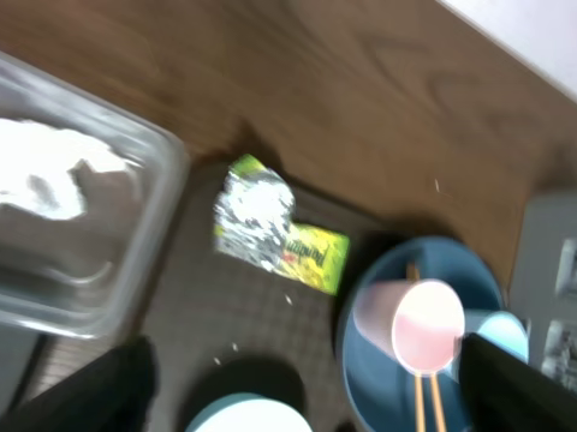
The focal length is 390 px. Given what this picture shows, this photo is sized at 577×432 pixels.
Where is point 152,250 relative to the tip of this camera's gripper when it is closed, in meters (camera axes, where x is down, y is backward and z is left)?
(-0.006, -0.231, 0.115)

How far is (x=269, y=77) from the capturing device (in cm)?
37.5

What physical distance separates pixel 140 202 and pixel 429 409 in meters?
0.348

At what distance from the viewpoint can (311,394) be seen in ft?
1.227

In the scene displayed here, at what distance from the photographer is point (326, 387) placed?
0.380 meters

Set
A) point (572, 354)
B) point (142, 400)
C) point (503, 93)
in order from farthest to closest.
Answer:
1. point (503, 93)
2. point (572, 354)
3. point (142, 400)

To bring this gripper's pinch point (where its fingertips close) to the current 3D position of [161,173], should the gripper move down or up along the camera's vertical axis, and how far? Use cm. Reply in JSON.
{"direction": "up", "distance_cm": 7.0}

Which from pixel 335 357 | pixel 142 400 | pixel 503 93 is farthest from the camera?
pixel 503 93

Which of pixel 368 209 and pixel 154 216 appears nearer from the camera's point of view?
pixel 154 216

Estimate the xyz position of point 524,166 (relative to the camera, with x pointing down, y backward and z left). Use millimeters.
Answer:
(-66, -502, -312)

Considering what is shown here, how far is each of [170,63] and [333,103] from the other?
0.527 ft

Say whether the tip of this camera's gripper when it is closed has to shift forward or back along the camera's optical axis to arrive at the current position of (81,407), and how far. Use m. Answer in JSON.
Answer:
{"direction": "back", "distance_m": 0.026}

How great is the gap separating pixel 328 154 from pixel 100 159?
8.16 inches

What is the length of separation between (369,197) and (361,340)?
147mm

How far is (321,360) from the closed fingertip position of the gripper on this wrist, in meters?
0.306

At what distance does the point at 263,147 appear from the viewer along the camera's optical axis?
370mm

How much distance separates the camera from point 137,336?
320mm

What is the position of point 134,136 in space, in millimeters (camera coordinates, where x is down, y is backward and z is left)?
(-66, -328, 128)

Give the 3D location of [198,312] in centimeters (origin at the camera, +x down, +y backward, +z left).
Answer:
(8.3, -33.9, 7.7)

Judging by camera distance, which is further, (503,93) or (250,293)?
(503,93)

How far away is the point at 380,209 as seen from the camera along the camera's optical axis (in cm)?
41.5

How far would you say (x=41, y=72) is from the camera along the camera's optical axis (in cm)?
30.5

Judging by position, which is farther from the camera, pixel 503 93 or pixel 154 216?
pixel 503 93

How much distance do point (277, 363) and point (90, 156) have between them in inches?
9.42

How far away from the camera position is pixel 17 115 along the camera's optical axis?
296 millimetres

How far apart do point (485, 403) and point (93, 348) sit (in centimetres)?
31.0

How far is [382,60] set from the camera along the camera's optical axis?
0.424 metres
